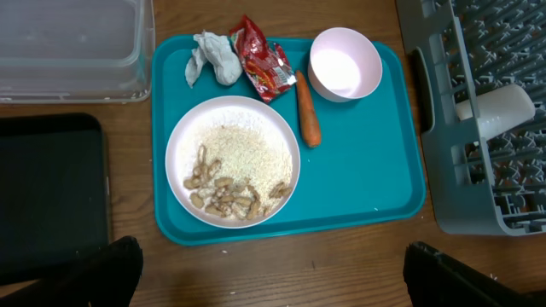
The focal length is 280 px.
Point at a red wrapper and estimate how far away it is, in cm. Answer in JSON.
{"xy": [264, 60], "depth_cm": 43.0}
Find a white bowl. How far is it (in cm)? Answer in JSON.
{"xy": [200, 114], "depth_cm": 39.1}
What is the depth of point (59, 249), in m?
0.335
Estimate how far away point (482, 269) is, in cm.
45.5
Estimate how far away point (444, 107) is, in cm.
43.9
